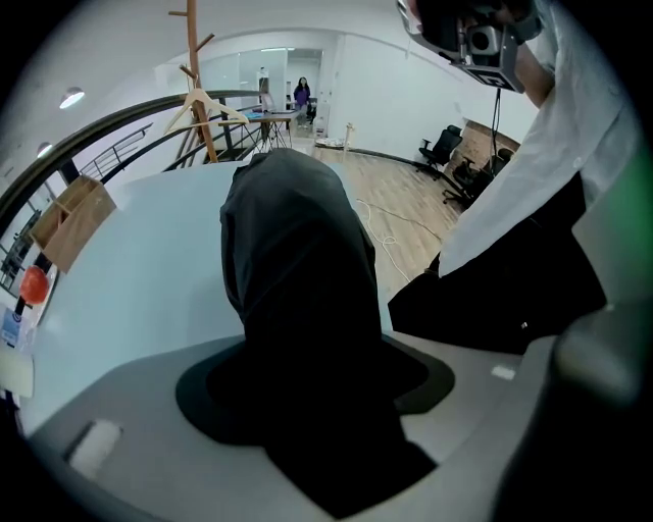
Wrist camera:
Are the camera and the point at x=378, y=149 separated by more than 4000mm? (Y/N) N
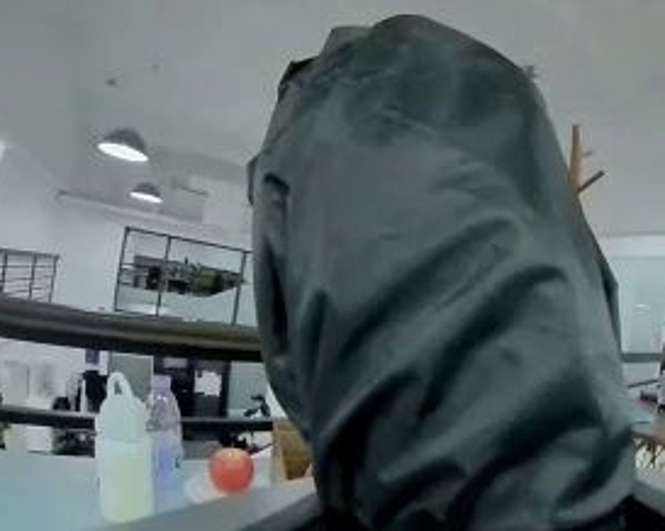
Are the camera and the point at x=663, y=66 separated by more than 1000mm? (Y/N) Y
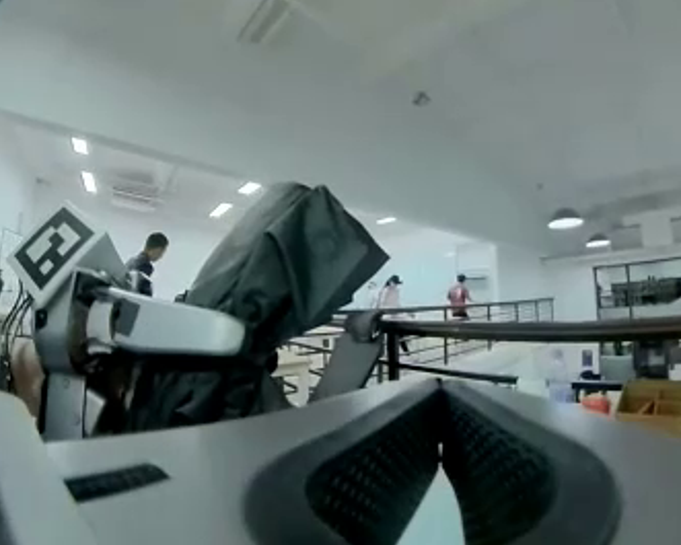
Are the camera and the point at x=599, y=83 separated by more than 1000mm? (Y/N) Y
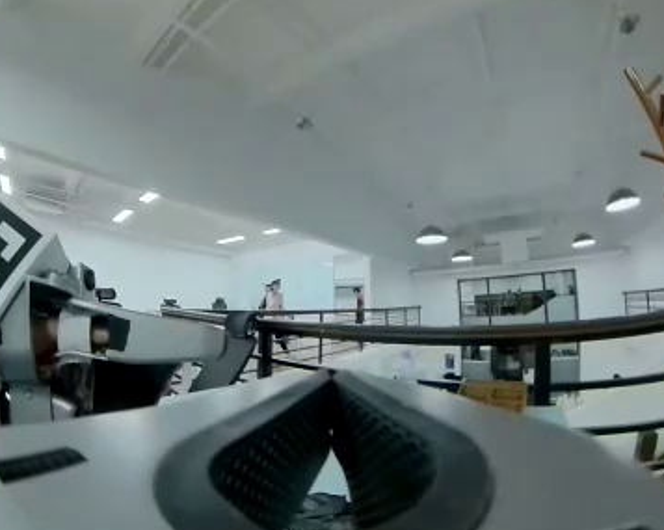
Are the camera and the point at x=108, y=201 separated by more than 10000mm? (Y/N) N
